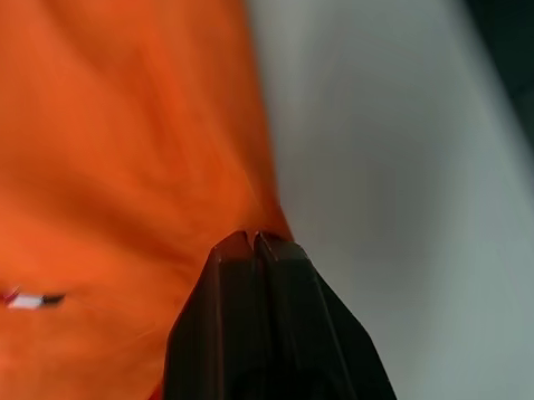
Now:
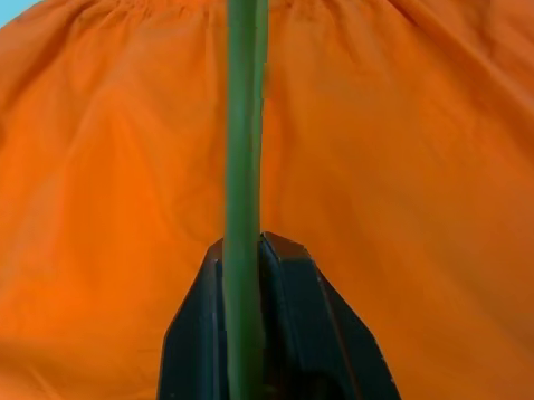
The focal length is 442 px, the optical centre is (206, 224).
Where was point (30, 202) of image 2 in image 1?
out of view
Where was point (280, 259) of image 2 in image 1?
on the gripper
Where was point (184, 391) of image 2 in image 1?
on the gripper
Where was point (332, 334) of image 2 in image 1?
on the gripper
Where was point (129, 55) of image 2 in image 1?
out of view
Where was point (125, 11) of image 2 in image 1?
out of view
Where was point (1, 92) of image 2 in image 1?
out of view
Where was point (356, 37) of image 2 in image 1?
out of view
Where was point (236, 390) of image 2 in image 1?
on the gripper
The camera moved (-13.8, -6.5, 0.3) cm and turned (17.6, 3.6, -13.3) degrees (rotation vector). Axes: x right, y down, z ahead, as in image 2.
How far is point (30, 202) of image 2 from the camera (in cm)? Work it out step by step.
Match in image 1: out of view, so can't triangulate
Depth by eye ≈ 23.4 cm
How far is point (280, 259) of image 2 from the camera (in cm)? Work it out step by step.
Match in image 1: it moves with the camera, so can't triangulate
Depth by eye ≈ 7.3 cm
